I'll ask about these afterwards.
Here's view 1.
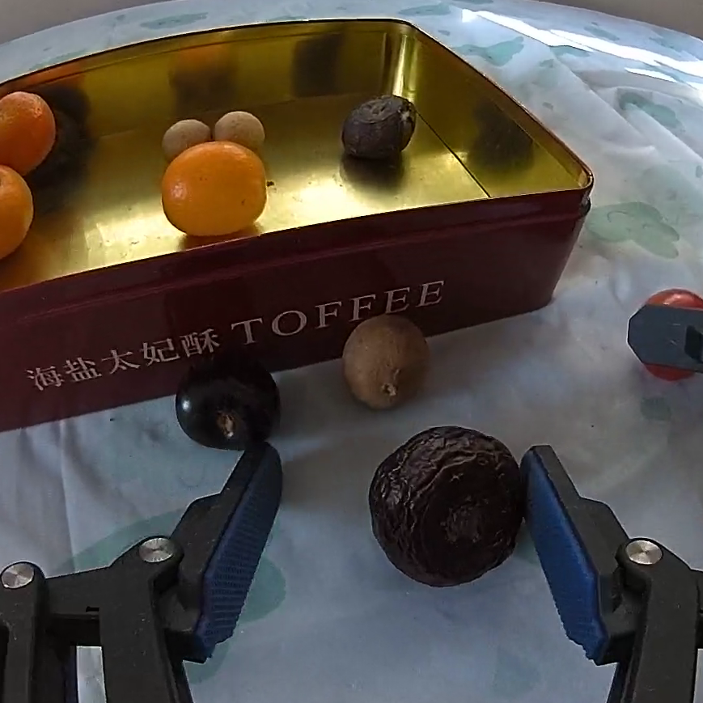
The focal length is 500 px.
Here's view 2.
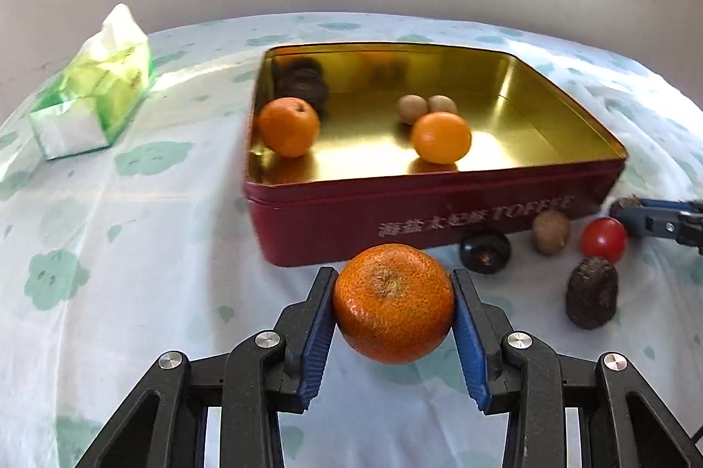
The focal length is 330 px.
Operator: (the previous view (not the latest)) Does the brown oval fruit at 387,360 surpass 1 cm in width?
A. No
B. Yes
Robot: B
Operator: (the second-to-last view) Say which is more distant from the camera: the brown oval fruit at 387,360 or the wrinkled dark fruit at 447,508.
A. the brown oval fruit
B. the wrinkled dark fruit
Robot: A
